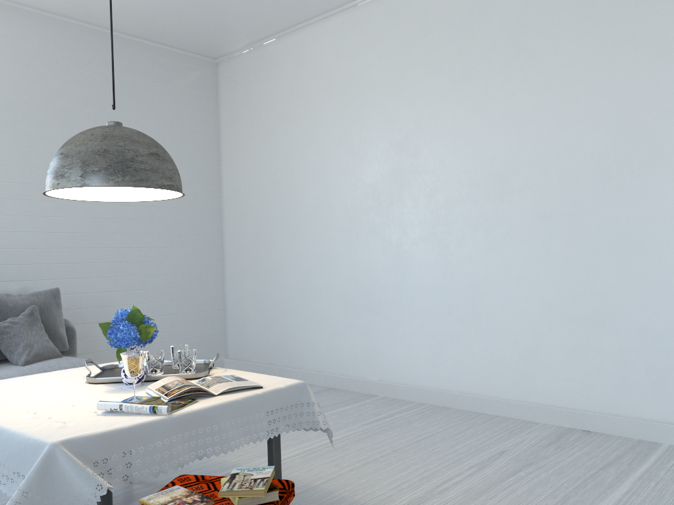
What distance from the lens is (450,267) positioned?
16.0 feet

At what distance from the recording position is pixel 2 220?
17.0 feet

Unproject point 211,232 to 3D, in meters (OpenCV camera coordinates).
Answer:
(-1.47, -0.36, 6.85)

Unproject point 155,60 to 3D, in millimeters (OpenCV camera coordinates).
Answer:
(-1973, -2203, 6349)

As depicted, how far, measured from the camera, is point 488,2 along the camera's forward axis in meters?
4.58

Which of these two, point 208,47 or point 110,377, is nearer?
point 110,377

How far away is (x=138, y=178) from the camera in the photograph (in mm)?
2426

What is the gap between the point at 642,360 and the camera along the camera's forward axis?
390cm

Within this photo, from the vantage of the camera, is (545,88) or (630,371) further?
(545,88)

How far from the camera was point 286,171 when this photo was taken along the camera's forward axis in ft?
20.3

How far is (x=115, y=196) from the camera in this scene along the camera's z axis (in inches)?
115

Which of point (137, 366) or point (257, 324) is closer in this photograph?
point (137, 366)

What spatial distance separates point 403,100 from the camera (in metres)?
5.14

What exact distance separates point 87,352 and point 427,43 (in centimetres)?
430

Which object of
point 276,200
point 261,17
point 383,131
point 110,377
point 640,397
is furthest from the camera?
point 276,200

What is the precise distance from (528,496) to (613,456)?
2.92ft

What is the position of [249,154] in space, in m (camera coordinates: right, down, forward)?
(-0.99, -1.23, 6.58)

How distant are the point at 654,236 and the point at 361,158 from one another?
2.61m

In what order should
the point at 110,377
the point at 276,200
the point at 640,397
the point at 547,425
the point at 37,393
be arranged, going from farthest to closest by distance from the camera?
the point at 276,200 > the point at 547,425 > the point at 640,397 > the point at 110,377 > the point at 37,393

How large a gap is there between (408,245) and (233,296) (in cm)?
254

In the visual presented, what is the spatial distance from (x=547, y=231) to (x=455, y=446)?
1704mm

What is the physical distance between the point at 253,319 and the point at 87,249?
190 cm

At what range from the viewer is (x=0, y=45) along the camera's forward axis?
520cm
